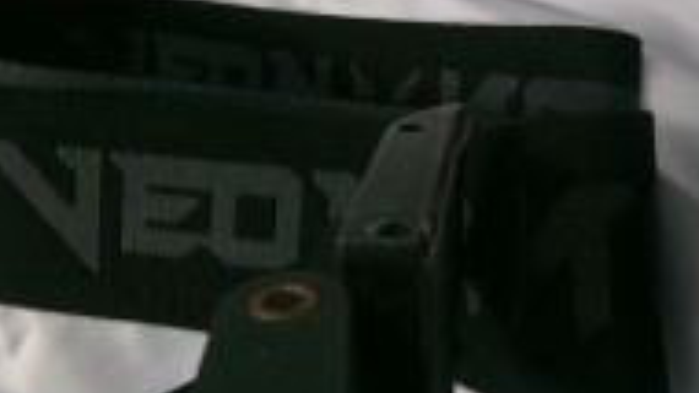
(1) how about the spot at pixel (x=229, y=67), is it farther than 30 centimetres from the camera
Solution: No
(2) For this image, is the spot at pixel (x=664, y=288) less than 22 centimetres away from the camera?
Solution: Yes
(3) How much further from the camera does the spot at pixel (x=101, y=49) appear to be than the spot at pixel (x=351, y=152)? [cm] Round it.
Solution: It's 8 centimetres farther away.
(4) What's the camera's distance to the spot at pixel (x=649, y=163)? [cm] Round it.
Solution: Its depth is about 9 centimetres.
